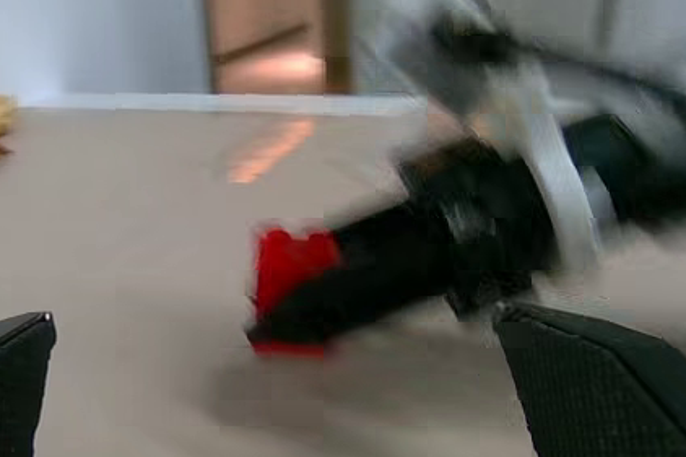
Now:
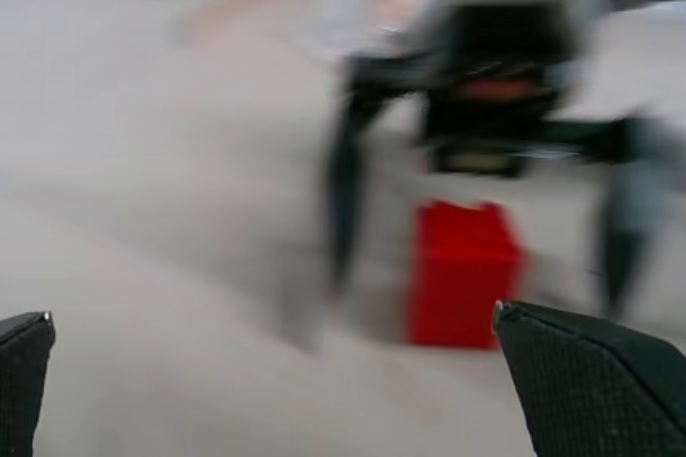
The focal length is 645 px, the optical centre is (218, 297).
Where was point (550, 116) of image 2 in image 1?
moved
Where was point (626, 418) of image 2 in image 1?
on the gripper
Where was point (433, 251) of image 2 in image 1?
out of view
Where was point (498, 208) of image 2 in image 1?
hidden
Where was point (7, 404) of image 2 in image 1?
on the gripper
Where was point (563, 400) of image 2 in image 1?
on the gripper
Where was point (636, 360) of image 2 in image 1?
on the gripper
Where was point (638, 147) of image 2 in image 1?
out of view
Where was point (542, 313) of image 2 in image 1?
on the gripper
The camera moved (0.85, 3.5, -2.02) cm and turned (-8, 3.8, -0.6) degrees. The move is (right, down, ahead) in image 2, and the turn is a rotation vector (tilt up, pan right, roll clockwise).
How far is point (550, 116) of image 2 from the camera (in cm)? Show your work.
In image 1: it moved, so can't triangulate
Depth ≈ 22.2 cm
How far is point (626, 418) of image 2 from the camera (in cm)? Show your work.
In image 1: it moves with the camera, so can't triangulate
Depth ≈ 6.9 cm
